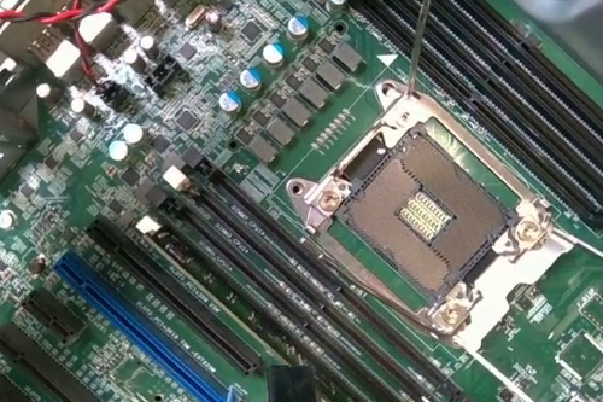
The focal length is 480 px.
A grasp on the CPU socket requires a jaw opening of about 8.7 cm.
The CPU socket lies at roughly 20.1 cm from the camera.
